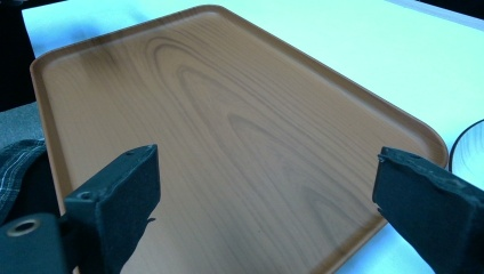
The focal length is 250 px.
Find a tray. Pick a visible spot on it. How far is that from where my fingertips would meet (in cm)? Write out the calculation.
Where the fingertips would meet: at (261, 151), depth ≈ 11.2 cm
Tray: at (227, 125), depth ≈ 23.1 cm
Ahead = object depth - fingertip depth = 23.1 - 11.2 = 11.9 cm
Right of the fingertips ≈ -2.2 cm
Down from the fingertips ≈ -1.8 cm
Total distance = √(ahead² + right² + down²) = √(11.9² + (-2.2)² + (-1.8)²) = 12.2 cm
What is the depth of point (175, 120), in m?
0.239
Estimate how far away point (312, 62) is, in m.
0.279
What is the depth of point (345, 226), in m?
0.163
